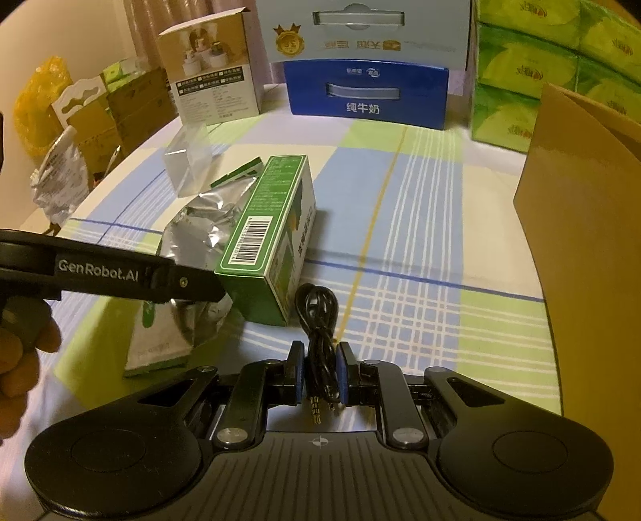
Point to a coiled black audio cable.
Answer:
(318, 308)

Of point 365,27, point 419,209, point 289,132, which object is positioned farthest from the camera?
point 289,132

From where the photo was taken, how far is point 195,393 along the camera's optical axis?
7.2cm

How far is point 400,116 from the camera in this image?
351mm

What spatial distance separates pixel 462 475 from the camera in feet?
0.138

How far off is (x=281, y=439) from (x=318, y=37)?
417 millimetres

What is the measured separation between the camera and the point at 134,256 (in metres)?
0.105

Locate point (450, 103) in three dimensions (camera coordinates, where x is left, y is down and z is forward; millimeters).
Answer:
(-212, -282, 393)

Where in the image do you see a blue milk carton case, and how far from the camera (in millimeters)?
(367,92), 339 millimeters

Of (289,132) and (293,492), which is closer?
(293,492)

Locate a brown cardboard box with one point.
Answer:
(589, 240)

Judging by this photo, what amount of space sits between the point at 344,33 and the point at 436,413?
400 mm

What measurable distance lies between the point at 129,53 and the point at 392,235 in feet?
6.445

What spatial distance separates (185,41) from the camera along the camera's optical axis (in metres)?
0.298

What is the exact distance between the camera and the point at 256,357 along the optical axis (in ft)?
0.579

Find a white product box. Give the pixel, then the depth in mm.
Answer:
(212,67), 342 mm

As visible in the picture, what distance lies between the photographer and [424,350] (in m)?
0.169

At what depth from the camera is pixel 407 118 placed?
34.9 centimetres

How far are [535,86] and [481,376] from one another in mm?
332

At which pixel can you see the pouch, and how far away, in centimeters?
[192, 224], 19.6 centimeters

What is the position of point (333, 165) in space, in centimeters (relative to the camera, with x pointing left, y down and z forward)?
(-1.5, -11.8, 30.2)

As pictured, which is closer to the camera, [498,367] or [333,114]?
[498,367]
